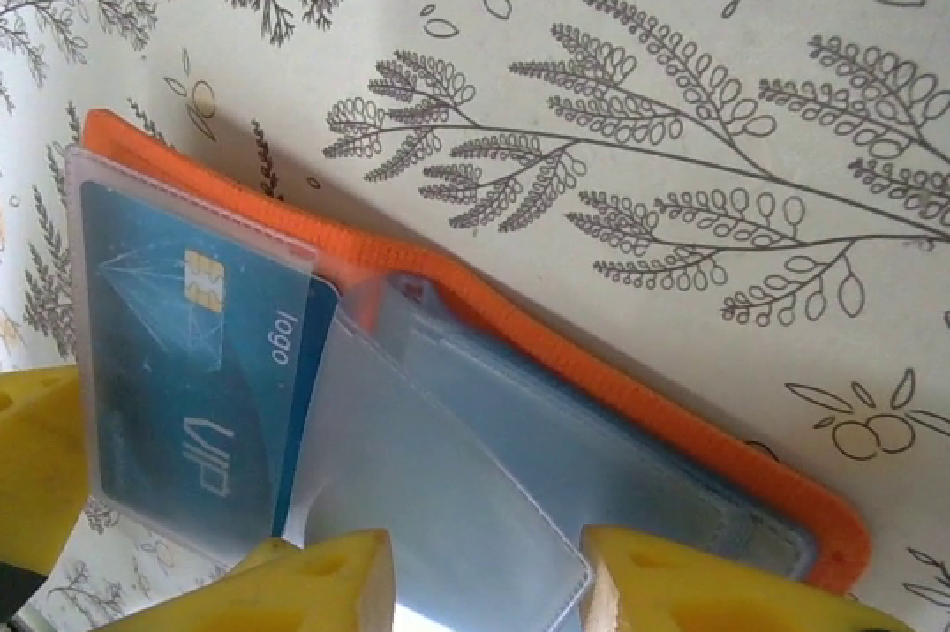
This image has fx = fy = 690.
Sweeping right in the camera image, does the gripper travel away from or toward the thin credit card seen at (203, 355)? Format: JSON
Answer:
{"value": "away from"}
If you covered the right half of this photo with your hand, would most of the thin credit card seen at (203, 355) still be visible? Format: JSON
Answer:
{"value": "yes"}
